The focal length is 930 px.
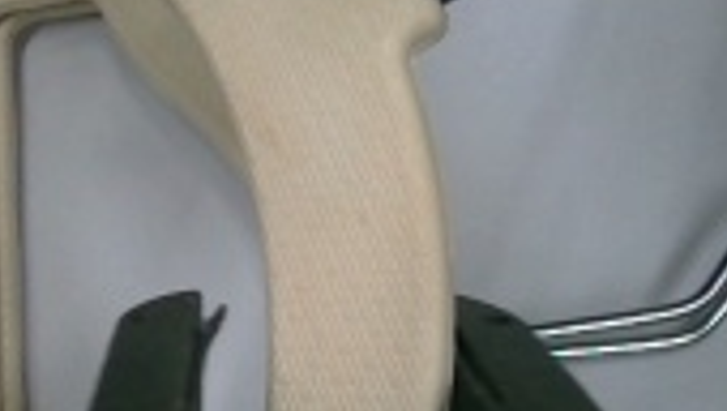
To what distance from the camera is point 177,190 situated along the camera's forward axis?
0.15 metres

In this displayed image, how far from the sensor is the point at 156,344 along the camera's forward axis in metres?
0.09

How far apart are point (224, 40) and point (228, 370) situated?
0.05m

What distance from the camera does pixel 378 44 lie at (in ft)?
0.32

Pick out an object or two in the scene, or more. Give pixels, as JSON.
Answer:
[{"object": "top hanger", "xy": [335, 190]}]

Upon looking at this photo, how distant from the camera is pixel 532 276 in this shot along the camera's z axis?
141 mm

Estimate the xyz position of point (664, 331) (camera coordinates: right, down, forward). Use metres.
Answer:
(0.042, 0.018, 0.137)

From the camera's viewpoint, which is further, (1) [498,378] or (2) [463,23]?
(2) [463,23]

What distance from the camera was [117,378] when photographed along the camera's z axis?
0.08m

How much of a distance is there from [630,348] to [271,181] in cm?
6.6

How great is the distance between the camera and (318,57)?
0.321ft

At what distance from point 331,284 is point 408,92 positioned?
0.069 feet

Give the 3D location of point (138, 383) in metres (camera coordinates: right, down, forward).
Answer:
(-0.020, 0.016, 0.080)

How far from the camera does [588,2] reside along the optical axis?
162mm

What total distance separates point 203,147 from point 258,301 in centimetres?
2.8

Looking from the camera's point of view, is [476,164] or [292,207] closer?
[292,207]

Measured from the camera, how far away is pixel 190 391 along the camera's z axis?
0.267 feet
